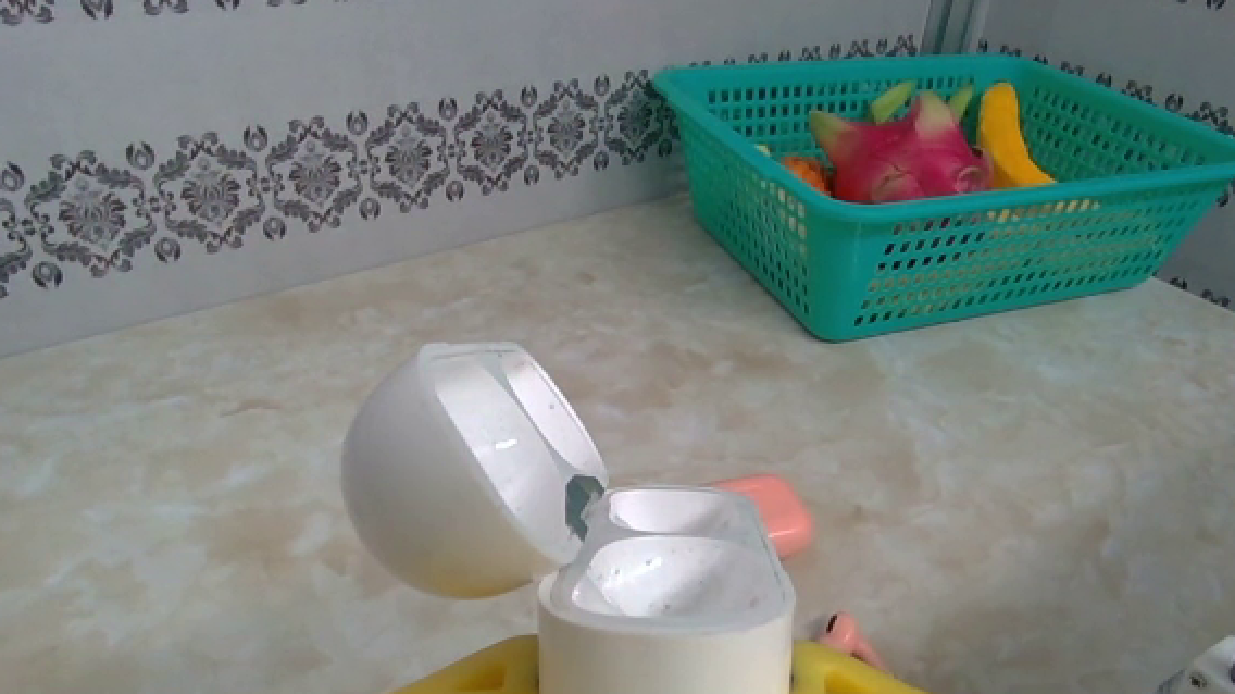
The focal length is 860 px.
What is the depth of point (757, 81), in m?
0.65
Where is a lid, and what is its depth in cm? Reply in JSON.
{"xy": [477, 473], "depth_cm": 7.8}
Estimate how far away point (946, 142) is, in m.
0.55
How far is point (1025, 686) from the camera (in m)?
0.33
